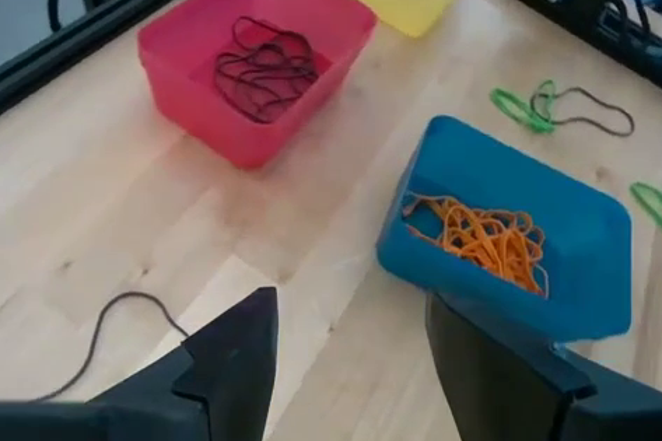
> find the forward offset of the red basket near <303, 6> from the fingertips along the approach axis
(1) 63.9 cm
(2) 39.0 cm
2
> How far is the cut-off blue basket near <465, 167> from me, looking through this camera?
(1) 74.2 cm
(2) 39.7 cm
2
> What is the up/down distance the TCP must travel in the tool frame to align with the red basket near <303, 6>?
(1) 11.5 cm up
(2) 11.5 cm down
1
> How far do the fingertips need to slide left or right to match up with the cut-off blue basket near <465, 167>?
(1) 12.4 cm to the right
(2) 12.4 cm to the left
1
> The red basket near <303, 6>, left or right of the fingertips, and how much?
(1) 2.0 cm to the left
(2) 2.0 cm to the right
1
